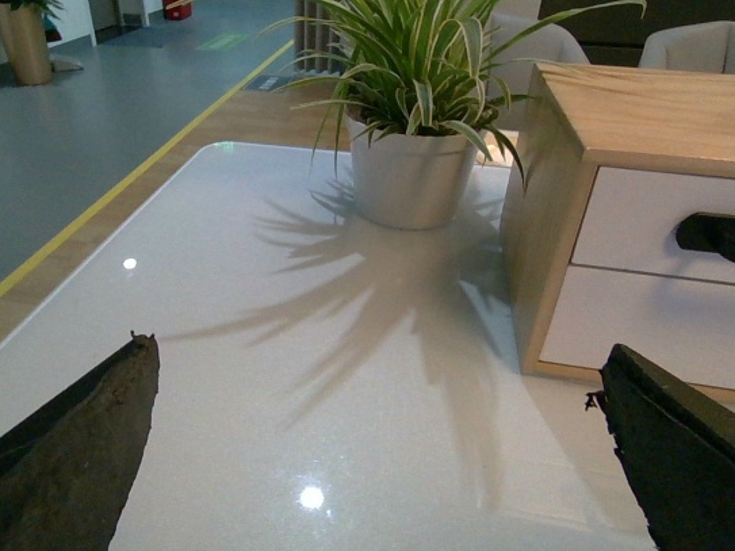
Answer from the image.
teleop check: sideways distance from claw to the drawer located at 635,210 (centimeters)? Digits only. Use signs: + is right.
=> 20.4
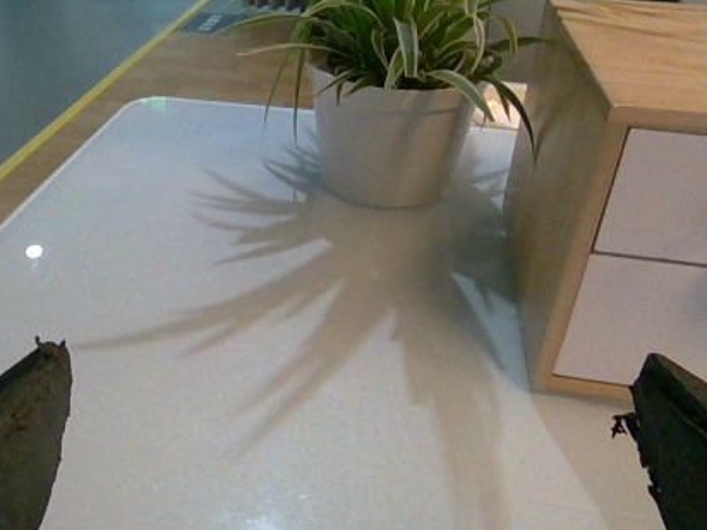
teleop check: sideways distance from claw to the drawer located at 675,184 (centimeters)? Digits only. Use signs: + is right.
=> 20.4
